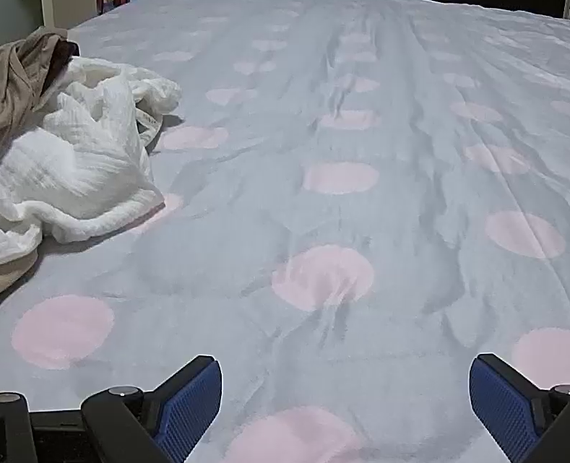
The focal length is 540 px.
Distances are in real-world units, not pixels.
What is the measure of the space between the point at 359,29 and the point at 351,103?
46.3 centimetres

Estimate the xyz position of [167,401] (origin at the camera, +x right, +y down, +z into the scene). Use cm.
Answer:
(-2.5, 3.5, 10.8)

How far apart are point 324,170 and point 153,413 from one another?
0.43 m

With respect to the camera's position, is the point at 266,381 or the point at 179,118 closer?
the point at 266,381

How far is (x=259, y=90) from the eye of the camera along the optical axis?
28.45 inches

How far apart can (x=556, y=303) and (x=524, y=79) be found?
1.980 feet

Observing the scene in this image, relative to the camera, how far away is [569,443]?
0.07 meters

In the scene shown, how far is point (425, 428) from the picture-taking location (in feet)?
0.89

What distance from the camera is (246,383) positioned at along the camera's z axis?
302 mm

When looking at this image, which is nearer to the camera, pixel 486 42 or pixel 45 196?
pixel 45 196

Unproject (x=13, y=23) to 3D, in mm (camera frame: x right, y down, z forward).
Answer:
(-1126, -834, 1883)

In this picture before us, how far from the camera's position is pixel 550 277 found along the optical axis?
0.38 m

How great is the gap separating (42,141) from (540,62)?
0.90m

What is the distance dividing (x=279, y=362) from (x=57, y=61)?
342 millimetres

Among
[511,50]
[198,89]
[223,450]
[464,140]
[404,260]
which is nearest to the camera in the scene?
[223,450]

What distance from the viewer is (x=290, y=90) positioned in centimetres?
72.5

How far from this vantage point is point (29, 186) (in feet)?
1.31

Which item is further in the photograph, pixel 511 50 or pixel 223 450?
pixel 511 50

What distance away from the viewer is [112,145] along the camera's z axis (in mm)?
430

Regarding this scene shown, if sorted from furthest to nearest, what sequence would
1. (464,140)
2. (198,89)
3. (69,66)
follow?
(198,89) > (464,140) > (69,66)

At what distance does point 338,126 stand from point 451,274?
0.28 metres

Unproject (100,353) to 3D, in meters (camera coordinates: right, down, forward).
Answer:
(-0.118, 0.076, 0.321)

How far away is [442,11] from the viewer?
1.33 meters
